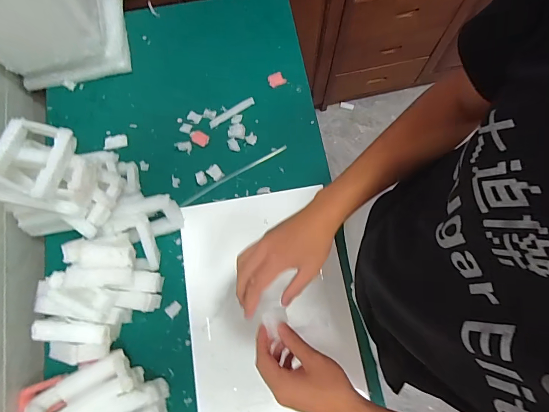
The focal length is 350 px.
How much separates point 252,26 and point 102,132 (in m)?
0.416

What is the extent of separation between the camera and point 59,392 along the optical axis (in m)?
0.552

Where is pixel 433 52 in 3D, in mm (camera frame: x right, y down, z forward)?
(592, -573, 1316)

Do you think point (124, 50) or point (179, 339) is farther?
point (124, 50)

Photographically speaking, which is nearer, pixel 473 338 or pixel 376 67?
pixel 473 338

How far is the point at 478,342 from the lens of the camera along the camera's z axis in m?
0.253

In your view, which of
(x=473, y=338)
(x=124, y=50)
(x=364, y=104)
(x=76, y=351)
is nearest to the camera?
(x=473, y=338)

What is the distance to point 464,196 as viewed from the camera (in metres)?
0.264

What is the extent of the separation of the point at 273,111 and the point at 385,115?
3.059 ft

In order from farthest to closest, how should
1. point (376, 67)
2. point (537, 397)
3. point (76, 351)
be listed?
point (376, 67), point (76, 351), point (537, 397)

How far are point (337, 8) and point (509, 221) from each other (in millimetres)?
1039

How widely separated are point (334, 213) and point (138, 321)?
0.441 meters

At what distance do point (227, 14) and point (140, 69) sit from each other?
237 millimetres

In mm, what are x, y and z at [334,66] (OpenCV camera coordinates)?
(219, -511, 1297)

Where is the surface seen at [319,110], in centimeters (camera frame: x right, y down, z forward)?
(19.8, -41.5, 153.7)

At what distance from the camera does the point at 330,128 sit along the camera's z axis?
59.72 inches

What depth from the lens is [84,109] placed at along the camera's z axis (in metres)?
0.766

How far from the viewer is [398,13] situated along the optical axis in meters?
1.113

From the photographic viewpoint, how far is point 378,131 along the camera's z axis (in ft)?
5.028

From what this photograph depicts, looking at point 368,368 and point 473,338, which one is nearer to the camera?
point 473,338

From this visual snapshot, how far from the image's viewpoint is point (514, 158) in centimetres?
21.6

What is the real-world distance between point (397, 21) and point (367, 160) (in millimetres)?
955

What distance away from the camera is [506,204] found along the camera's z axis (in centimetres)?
22.3
